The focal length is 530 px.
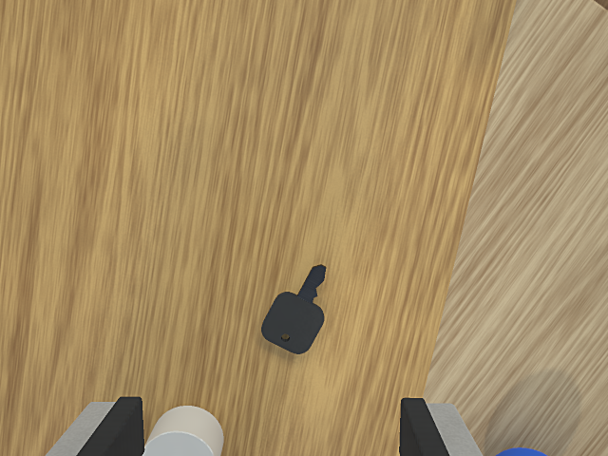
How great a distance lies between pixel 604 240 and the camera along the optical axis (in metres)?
0.25

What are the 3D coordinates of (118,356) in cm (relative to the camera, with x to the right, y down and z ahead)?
(-9.0, 6.3, 25.7)

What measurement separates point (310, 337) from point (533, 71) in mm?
160

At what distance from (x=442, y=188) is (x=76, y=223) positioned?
172 millimetres

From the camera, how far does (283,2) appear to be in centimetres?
23.2

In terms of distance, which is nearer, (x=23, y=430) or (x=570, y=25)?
(x=570, y=25)

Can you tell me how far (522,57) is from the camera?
0.24 meters

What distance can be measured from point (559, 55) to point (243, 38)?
14.2cm

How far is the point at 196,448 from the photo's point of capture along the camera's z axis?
0.783 feet

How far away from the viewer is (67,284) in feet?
0.82

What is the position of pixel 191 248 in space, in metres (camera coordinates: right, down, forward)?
(-0.053, 0.010, 0.249)

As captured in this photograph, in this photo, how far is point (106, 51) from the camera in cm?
23.5

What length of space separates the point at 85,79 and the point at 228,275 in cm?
10.9

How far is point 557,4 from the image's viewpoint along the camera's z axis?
0.23 meters

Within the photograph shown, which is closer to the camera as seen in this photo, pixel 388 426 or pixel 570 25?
pixel 570 25

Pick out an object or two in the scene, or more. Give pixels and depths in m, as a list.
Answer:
- key [295,315]: 0.251 m
- cylinder [185,434]: 0.237 m

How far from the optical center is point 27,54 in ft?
0.77
